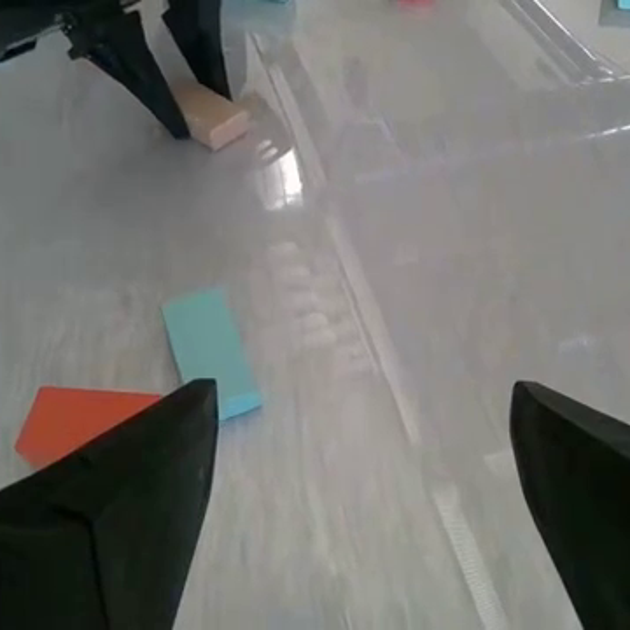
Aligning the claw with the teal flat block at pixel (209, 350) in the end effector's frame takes 5 cm to the left and 5 cm down.
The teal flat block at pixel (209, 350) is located 15 cm from the end effector's fingertips.
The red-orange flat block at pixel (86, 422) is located 16 cm from the end effector's fingertips.
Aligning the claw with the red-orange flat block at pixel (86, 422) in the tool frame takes 10 cm to the left and 7 cm down.
